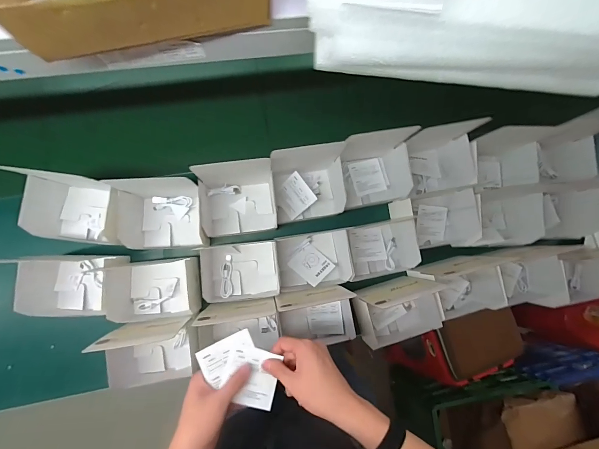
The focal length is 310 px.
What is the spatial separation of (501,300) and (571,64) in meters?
0.537

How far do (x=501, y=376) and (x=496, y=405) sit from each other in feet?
0.947

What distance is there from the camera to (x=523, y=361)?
51.13 inches

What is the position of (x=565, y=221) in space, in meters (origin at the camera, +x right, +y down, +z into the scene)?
(0.669, -0.009, 0.787)

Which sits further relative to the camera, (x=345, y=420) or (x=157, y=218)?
(x=157, y=218)

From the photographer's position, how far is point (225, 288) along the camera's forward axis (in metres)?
0.690

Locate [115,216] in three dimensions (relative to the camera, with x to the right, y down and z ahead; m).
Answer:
(-0.352, -0.015, 0.597)

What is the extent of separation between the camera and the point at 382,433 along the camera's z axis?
388mm

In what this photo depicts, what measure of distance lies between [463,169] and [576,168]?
0.936 feet

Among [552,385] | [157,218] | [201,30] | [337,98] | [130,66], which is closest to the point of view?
[201,30]

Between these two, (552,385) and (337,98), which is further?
(552,385)

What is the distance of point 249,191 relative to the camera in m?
0.717

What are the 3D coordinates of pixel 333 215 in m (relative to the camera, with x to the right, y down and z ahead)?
(0.082, -0.021, 0.743)

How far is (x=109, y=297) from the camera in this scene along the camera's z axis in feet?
1.907

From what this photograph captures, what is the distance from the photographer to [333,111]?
2.058 ft

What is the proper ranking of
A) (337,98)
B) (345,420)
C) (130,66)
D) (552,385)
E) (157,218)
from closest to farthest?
(130,66)
(345,420)
(337,98)
(157,218)
(552,385)

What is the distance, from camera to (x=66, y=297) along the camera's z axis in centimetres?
66.4

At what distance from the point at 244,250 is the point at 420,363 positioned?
1015mm

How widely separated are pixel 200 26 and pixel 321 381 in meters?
0.427

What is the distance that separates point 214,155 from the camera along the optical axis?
0.670 meters

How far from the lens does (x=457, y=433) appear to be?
120.4 cm

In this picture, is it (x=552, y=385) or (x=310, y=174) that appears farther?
(x=552, y=385)

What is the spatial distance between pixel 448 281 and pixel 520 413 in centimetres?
62.7
